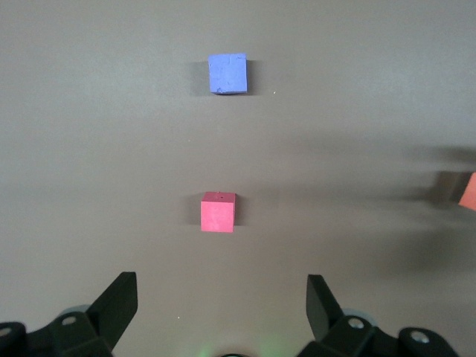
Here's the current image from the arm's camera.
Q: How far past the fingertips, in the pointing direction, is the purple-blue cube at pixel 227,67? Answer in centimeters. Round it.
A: Roughly 32 centimeters.
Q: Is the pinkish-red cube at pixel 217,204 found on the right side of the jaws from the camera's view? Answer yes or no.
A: No.
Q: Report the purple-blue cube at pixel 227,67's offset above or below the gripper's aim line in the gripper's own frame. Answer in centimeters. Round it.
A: It's 22 centimeters up in the gripper's frame.
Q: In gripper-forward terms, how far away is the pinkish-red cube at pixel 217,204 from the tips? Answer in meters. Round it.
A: 0.36 meters more.
